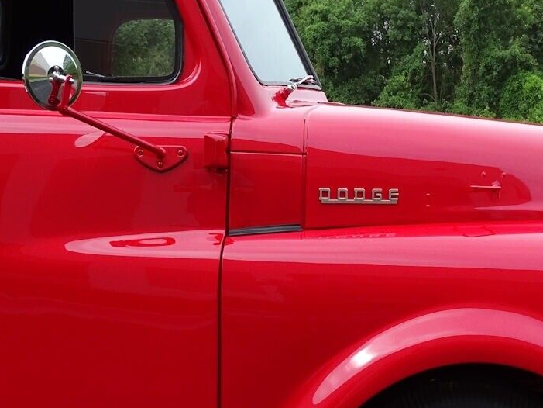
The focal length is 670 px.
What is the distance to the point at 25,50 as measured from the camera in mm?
2293

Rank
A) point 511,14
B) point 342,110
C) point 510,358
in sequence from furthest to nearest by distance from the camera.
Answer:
point 511,14
point 342,110
point 510,358

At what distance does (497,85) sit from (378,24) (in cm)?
782

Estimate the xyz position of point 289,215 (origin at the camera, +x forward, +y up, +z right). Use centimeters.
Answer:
(183, -3, 5)

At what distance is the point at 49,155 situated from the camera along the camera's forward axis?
1843 mm

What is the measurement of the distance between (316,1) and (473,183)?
40.1 m

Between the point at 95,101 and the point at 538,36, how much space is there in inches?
1516

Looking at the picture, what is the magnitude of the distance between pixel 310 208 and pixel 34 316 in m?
0.75

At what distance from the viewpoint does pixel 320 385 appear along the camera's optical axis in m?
1.70

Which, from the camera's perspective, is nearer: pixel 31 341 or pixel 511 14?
pixel 31 341

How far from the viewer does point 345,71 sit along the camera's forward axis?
37.4 m

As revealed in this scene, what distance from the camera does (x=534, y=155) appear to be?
1961 millimetres

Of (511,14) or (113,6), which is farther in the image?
(511,14)

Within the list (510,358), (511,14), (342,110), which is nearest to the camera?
(510,358)

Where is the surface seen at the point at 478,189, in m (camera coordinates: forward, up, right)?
(1.90, 0.04, 0.60)

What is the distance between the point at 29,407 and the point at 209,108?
91 centimetres

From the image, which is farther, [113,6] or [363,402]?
[113,6]

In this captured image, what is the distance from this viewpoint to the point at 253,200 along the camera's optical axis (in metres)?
1.83

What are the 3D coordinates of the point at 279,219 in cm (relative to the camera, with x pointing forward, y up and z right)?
(183, -4, 2)

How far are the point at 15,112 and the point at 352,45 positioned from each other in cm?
3583

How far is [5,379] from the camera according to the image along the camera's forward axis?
1789 millimetres

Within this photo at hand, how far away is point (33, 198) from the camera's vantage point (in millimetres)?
1832

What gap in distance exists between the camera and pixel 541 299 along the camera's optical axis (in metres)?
1.67
